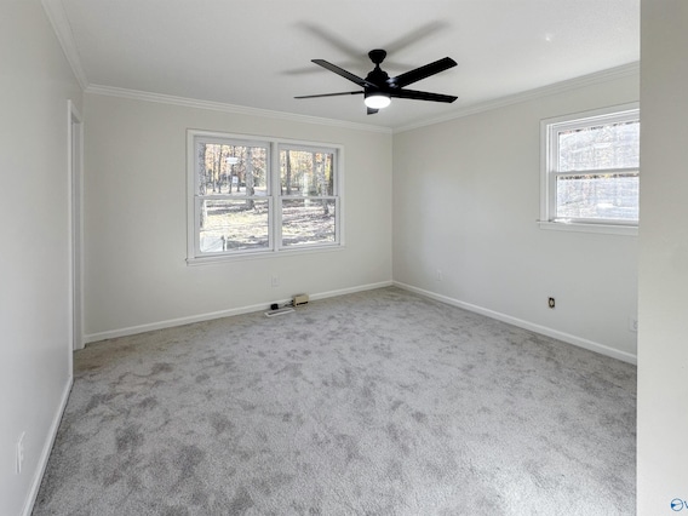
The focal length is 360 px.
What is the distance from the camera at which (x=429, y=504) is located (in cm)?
164

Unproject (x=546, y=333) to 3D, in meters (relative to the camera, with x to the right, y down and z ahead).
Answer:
(2.08, 0.78, 3.80)

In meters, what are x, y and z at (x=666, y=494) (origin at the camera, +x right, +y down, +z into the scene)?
(0.77, 0.57, 0.90)

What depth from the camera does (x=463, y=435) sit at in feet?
7.04

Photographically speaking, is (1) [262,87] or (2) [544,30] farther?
(1) [262,87]

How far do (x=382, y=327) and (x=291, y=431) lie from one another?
1.98 m

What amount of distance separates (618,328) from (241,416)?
3.23 m

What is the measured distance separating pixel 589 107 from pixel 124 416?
4.45 m

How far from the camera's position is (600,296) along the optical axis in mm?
3397

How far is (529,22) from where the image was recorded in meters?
2.35

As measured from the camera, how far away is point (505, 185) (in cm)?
409

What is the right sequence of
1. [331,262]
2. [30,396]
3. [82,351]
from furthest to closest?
[331,262], [82,351], [30,396]

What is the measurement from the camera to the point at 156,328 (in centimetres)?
386

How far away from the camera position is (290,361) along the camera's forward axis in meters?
3.12

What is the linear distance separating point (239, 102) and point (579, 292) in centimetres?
401

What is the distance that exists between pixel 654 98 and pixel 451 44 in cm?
210

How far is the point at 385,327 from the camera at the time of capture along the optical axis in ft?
13.1

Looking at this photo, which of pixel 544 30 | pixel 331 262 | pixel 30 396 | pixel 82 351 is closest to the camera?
pixel 30 396

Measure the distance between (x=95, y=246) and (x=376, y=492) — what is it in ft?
11.0

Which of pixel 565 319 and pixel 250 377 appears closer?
pixel 250 377

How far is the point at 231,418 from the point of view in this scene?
2278mm

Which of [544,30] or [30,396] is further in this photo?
[544,30]

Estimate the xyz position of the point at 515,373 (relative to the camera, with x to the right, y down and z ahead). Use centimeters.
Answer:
(136, 92, 293)
